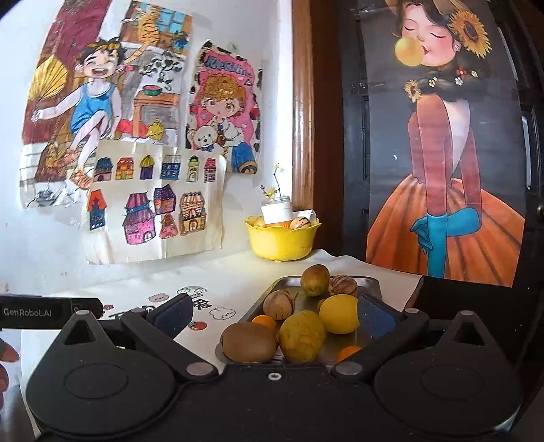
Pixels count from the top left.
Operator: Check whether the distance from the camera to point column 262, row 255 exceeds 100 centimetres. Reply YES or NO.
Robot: NO
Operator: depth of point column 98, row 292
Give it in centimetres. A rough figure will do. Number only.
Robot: 40
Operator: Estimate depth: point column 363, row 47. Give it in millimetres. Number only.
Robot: 741
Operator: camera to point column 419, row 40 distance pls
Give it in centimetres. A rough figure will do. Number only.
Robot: 61
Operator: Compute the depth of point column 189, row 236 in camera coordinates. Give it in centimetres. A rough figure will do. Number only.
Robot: 59
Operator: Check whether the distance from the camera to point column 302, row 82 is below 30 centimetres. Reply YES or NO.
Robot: NO
